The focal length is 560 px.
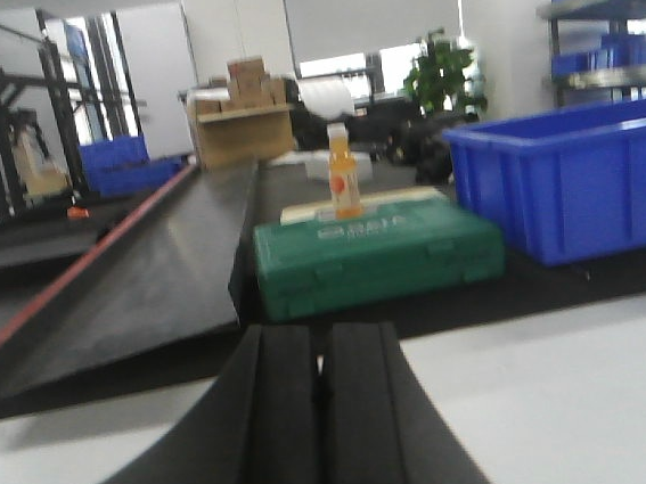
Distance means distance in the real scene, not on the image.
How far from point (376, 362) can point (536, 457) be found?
449 mm

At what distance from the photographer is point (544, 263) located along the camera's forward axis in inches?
31.28

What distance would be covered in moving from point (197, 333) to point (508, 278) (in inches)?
16.80

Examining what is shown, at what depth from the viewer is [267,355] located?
106 mm

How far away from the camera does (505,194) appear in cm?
85.4

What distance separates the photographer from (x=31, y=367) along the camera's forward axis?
2.332 ft

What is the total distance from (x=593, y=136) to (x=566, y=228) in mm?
128

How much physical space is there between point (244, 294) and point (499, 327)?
1.198ft

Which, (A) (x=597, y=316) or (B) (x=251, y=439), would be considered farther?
(A) (x=597, y=316)

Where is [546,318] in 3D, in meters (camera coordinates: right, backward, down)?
(0.287, -0.734, 0.098)

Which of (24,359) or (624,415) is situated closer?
(624,415)

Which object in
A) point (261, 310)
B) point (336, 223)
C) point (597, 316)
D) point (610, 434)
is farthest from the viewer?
point (336, 223)

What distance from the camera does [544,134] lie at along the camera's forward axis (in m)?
1.074

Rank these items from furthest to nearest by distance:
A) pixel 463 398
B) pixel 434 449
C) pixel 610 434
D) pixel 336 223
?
pixel 336 223 → pixel 463 398 → pixel 610 434 → pixel 434 449

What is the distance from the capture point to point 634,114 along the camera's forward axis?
3.552 ft

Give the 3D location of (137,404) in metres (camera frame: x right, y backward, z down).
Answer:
(-0.221, -0.683, 0.194)

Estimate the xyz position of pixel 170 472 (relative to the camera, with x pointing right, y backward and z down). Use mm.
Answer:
(-20, -74, 30)

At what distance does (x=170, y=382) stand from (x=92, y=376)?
0.109 metres

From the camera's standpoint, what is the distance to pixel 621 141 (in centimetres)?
75.3

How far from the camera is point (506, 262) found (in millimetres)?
820

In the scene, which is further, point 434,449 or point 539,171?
point 539,171

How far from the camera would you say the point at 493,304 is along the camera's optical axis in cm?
75.9

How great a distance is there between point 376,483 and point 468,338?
0.666 metres
